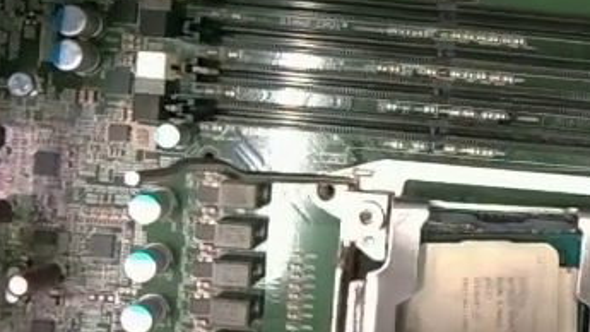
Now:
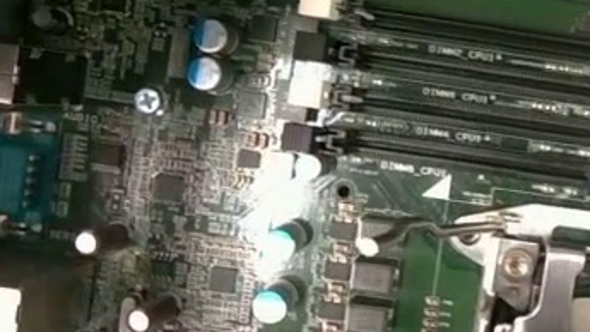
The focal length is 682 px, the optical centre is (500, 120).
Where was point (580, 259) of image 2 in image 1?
[427, 209]
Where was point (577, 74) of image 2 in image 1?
[418, 36]
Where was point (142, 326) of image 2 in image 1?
[22, 289]
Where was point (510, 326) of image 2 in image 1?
[367, 273]
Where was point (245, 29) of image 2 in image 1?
[109, 13]
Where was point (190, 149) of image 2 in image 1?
[65, 127]
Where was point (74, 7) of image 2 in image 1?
out of view
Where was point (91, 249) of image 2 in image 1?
out of view
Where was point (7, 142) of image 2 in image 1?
out of view
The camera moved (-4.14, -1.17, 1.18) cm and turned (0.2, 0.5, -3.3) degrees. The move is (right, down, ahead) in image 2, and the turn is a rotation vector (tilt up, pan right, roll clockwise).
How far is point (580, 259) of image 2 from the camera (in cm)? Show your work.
Same point in image 1: (427, 209)
Lens distortion: small
Corrected for the turn = (427, 209) rotated by (-0.2, -0.5, 3.3) degrees = (416, 207)
Parallax in x = 416 - 580 = -164 px
Pixels from centre = 416 - 500 = -84 px
Depth = (focal length · move right - pixels from centre · move ahead) / parallax = (682 · (-4.14) - (-84) · 1.18) / (-164) = (-2823.48 - (-99.12)) / (-164) = -2724.36 / (-164) = 16.6 cm
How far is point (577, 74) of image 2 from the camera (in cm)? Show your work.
Same point in image 1: (418, 36)
Lens distortion: small
Corrected for the turn = (418, 36) rotated by (-0.2, -0.5, 3.3) degrees = (417, 34)
Parallax in x = 417 - 577 = -160 px
Pixels from centre = 417 - 500 = -83 px
Depth = (focal length · move right - pixels from centre · move ahead) / parallax = (682 · (-4.14) - (-83) · 1.18) / (-160) = (-2823.48 - (-97.94)) / (-160) = -2725.54 / (-160) = 17.0 cm
